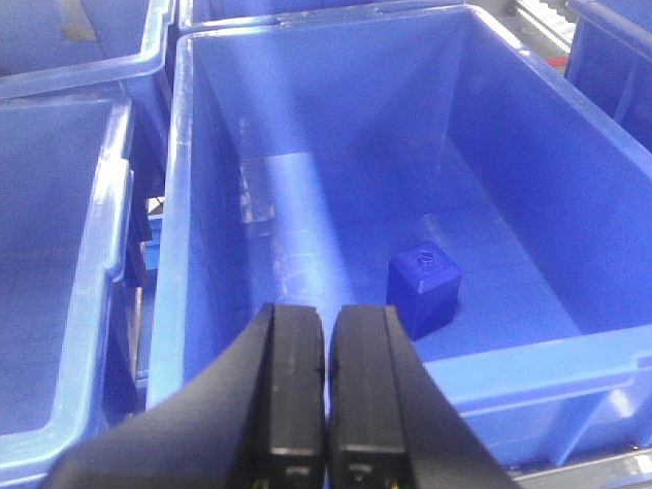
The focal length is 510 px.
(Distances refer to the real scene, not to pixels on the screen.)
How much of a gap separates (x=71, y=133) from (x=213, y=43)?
18.8cm

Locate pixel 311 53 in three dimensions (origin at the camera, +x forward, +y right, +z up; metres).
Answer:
(0.589, -0.017, 0.224)

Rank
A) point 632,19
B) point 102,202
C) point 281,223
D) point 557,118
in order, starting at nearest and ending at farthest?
point 102,202 → point 557,118 → point 281,223 → point 632,19

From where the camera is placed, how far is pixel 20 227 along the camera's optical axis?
52.9 centimetres

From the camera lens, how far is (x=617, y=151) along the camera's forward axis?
1.264 ft

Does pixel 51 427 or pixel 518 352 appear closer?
pixel 51 427

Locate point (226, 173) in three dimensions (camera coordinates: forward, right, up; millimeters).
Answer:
(617, -121, 86)

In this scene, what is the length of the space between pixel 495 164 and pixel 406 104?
149 millimetres

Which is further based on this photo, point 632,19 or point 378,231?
point 632,19

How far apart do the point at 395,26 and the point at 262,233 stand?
28.6 centimetres

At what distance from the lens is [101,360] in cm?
27.3

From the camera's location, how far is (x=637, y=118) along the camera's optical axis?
534mm

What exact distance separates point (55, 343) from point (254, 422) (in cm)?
46.3

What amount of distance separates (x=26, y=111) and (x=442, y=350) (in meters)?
0.429

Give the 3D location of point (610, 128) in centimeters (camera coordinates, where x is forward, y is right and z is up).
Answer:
(40.0, 22.0, 9.0)

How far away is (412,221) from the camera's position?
57.6 cm

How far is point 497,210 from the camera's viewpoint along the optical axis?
0.580 meters

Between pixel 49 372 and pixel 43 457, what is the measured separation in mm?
245

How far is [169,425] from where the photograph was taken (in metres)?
0.070

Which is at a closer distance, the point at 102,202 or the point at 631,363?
the point at 631,363

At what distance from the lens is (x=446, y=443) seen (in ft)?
0.240

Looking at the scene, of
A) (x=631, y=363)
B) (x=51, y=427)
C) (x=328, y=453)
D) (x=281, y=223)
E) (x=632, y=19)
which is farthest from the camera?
(x=632, y=19)

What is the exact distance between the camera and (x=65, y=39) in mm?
709
